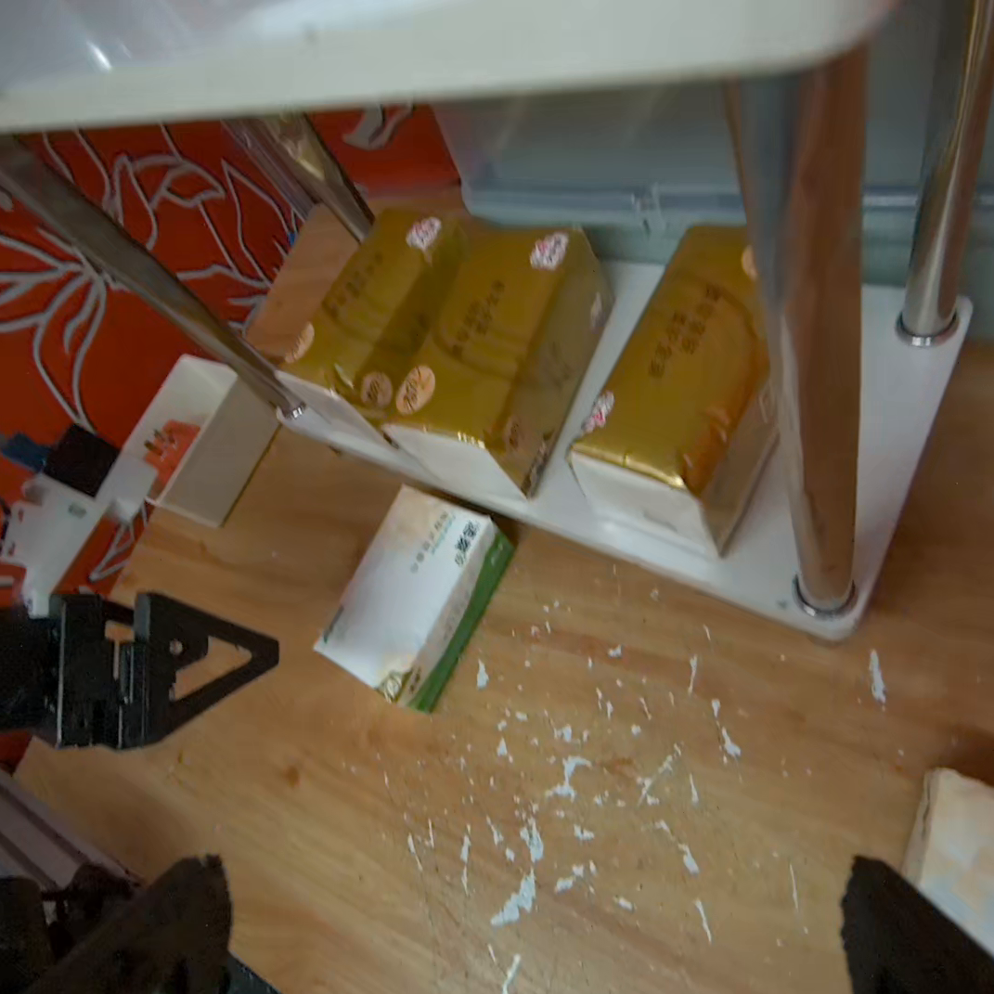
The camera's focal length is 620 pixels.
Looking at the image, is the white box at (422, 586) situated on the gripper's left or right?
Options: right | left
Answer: left
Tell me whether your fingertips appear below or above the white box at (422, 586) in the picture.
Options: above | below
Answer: below
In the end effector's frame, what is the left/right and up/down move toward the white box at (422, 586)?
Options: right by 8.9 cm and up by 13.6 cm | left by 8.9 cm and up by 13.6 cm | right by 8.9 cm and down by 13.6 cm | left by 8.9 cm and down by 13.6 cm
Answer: left by 8.9 cm and down by 13.6 cm
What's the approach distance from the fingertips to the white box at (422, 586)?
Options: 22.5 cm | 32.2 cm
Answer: 32.2 cm
